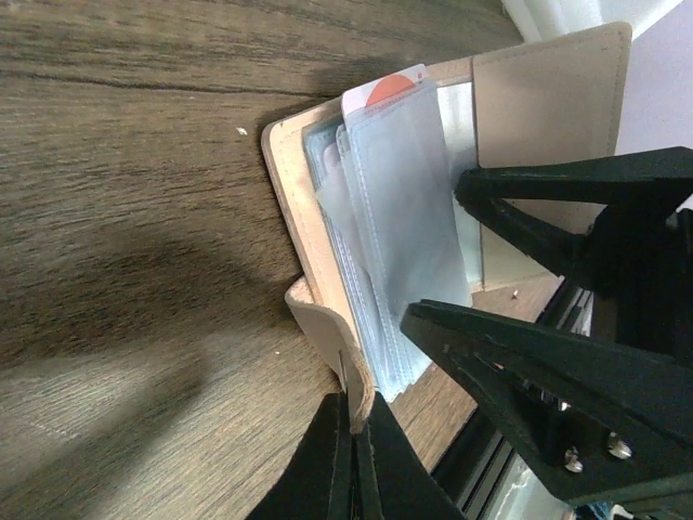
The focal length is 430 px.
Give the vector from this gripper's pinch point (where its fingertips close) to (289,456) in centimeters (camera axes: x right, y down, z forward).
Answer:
(-1.9, 2.3, 3.1)

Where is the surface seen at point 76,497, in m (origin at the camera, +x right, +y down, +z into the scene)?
(-0.051, 0.044, 0.079)

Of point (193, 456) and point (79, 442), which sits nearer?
point (79, 442)

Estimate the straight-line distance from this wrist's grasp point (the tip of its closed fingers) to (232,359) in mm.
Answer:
34

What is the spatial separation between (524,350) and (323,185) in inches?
2.73

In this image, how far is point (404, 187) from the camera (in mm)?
137

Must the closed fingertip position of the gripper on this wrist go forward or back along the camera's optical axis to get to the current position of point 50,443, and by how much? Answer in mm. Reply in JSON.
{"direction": "back", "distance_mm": 21}

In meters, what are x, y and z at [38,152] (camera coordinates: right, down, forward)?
(-0.051, -0.018, 0.068)

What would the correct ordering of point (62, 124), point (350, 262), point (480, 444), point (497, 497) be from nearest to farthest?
point (62, 124), point (350, 262), point (480, 444), point (497, 497)

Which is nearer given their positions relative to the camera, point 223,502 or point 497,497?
point 223,502

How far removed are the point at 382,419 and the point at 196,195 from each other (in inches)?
2.38

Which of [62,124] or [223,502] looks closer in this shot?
[62,124]

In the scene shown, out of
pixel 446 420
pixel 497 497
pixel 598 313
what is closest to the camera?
pixel 598 313

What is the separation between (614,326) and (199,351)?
0.14 metres

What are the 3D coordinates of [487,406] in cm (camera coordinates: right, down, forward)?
(4.4, 4.6, 13.6)

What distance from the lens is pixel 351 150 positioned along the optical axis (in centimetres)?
11.4

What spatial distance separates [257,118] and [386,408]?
73 millimetres

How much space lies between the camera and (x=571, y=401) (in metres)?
0.11

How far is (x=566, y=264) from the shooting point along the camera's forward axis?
171 millimetres

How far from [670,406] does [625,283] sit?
0.266 ft

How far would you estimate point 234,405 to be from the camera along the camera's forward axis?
0.11m

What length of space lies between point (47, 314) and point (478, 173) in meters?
0.14

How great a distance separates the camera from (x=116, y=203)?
0.08 metres

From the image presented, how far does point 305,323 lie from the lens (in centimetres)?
11.2

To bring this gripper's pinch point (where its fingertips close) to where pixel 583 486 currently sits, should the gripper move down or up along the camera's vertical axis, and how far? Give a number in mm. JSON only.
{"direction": "down", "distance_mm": 30}

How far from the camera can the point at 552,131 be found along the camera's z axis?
15.6cm

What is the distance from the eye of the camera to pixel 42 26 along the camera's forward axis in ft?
0.22
